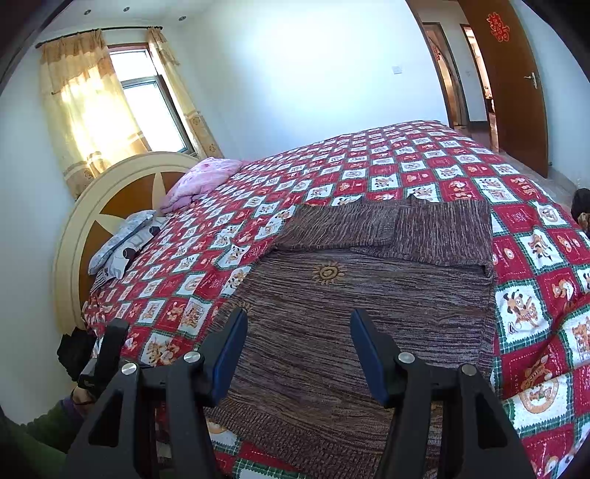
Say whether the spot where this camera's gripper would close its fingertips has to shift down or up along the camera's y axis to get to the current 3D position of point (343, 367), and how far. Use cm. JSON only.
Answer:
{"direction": "down", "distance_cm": 9.6}

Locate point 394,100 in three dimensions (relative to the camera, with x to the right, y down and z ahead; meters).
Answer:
(0.989, -1.571, 1.765)

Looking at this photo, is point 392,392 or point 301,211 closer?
point 392,392

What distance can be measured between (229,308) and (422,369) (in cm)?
36.3

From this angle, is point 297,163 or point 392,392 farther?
point 297,163

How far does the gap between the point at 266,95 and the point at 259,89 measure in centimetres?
11.3

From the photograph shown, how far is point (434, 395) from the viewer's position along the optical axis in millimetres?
63

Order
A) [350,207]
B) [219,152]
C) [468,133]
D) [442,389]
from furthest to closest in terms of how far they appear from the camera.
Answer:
[468,133], [219,152], [350,207], [442,389]

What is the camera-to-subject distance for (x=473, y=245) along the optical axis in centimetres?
26.7

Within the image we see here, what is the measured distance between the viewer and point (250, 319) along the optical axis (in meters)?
0.347

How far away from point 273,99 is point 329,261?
2412 mm

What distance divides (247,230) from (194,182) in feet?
3.267

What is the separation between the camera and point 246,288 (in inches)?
16.06

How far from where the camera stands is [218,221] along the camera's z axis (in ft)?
2.708

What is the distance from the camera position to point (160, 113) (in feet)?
5.224

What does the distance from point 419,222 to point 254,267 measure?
0.326 meters

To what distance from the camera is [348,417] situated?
18.0cm

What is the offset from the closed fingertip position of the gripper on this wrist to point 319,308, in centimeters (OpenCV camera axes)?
(3.0, 4.1, 18.6)

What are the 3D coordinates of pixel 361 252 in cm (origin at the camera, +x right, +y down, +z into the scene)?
(10.7, -0.2, 36.7)

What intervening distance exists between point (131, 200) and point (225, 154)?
1.526m

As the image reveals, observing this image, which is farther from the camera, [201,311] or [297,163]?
[297,163]

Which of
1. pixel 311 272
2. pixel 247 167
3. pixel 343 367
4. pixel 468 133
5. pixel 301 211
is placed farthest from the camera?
pixel 468 133

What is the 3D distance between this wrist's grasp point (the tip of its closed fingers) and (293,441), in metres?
0.157

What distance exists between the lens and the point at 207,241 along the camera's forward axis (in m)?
0.692

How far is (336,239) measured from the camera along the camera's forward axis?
1.390 feet

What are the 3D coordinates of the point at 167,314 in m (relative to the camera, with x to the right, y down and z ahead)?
(-0.290, 0.136, 0.435)

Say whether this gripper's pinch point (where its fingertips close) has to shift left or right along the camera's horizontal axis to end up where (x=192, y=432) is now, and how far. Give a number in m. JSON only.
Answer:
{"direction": "left", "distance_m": 0.029}
